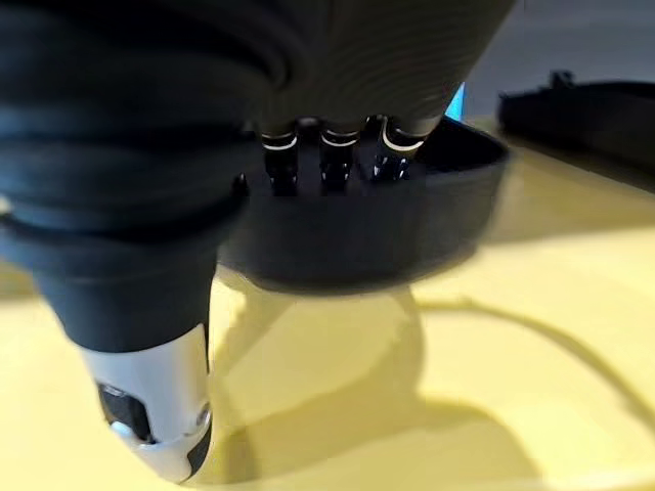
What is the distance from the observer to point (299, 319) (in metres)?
0.143

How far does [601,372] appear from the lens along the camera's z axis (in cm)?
12.0

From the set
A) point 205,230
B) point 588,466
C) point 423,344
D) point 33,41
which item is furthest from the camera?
point 423,344

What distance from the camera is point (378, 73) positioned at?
7.4 cm

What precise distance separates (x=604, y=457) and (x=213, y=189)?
13.4cm

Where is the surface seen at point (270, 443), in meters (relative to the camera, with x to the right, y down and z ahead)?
(-0.013, 0.059, 0.105)

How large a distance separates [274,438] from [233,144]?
9.2cm

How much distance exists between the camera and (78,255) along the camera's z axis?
5.3 centimetres

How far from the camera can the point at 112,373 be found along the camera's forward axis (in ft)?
0.225

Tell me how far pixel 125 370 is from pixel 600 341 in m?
0.170

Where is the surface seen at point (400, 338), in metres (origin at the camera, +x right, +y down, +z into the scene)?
(0.037, 0.032, 0.135)

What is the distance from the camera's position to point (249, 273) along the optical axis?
151 mm

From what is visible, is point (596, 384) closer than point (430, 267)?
Yes

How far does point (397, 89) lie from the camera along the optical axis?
8.0cm

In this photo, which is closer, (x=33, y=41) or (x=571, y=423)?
(x=33, y=41)

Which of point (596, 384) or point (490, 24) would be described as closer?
point (490, 24)

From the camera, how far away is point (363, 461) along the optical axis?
10.0cm

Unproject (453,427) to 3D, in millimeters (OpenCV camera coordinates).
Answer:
(47, 55, 108)

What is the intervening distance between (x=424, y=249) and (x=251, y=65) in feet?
0.386

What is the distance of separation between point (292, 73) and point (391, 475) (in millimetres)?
110

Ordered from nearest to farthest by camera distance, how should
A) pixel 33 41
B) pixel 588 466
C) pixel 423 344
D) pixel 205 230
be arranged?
1. pixel 33 41
2. pixel 205 230
3. pixel 588 466
4. pixel 423 344

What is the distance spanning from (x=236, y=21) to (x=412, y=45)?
1.58 inches

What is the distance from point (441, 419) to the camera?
11.0 centimetres
